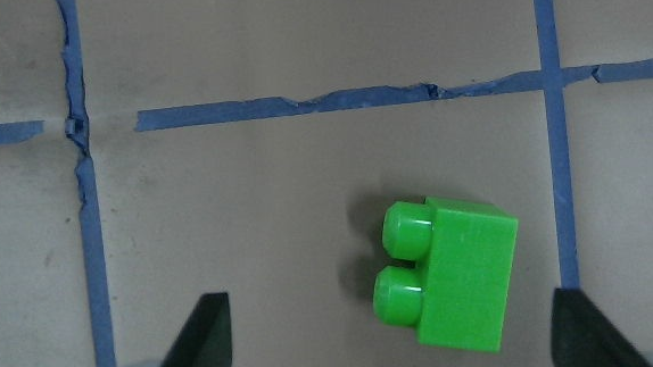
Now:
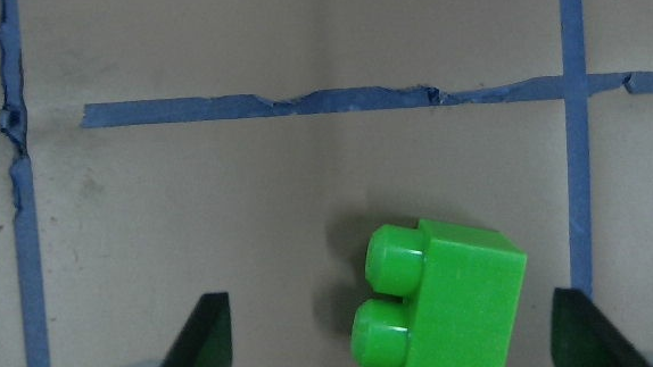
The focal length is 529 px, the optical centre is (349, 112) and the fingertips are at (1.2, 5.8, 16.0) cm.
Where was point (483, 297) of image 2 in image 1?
[483, 256]
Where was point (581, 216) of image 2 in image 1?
[564, 189]
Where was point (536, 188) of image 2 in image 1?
[523, 166]
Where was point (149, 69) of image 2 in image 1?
[192, 79]
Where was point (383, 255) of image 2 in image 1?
[398, 225]
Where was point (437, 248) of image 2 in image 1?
[442, 216]
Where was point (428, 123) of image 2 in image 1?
[429, 115]
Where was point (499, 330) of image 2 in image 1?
[498, 282]
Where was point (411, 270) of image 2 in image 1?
[421, 237]
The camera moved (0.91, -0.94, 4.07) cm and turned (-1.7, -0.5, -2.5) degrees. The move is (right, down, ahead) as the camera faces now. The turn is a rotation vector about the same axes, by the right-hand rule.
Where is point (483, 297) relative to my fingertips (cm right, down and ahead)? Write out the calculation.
In image 1: (483, 256)
Lens distortion: small
Without the rotation = (483, 256) rotated by (1.7, 0.5, 2.5) degrees = (481, 245)
Shift in y = 245 - 297 = -52 px
Pixels from centre = 245 - 112 = 133 px
Depth = (focal length * move down - pixels from centre * move ahead) / shift = (529 * (-0.94) - 133 * 4.07) / (-52) = (-497.26 - 541.31) / (-52) = -1038.57 / (-52) = 20.0 cm
Right of the camera = (x - centre x) * depth / focal length = (483 - 349) * 20.0 / 529 = 5.1 cm
Down from the camera = (y - centre y) * depth / focal length = (297 - 112) * 20.0 / 529 = 7.0 cm
Offset = (right, down, depth) - fingertips = (5.1, 7.0, 20.0) - (1.2, 5.8, 16.0) = (3.9, 1.2, 4.0) cm
Between the fingers? no
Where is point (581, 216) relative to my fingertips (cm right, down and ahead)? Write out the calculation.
In image 1: (564, 189)
Lens distortion: small
Without the rotation = (564, 189) rotated by (1.7, 0.5, 2.5) degrees = (565, 183)
Shift in y = 183 - 216 = -33 px
Pixels from centre = 183 - 112 = 71 px
Depth = (focal length * move down - pixels from centre * move ahead) / shift = (529 * (-0.94) - 71 * 4.07) / (-33) = (-497.26 - 288.97) / (-33) = -786.23 / (-33) = 23.8 cm
Right of the camera = (x - centre x) * depth / focal length = (581 - 349) * 23.8 / 529 = 10.4 cm
Down from the camera = (y - centre y) * depth / focal length = (216 - 112) * 23.8 / 529 = 4.7 cm
Offset = (right, down, depth) - fingertips = (10.4, 4.7, 23.8) - (1.2, 5.8, 16.0) = (9.2, -1.1, 7.8) cm
Between the fingers? no
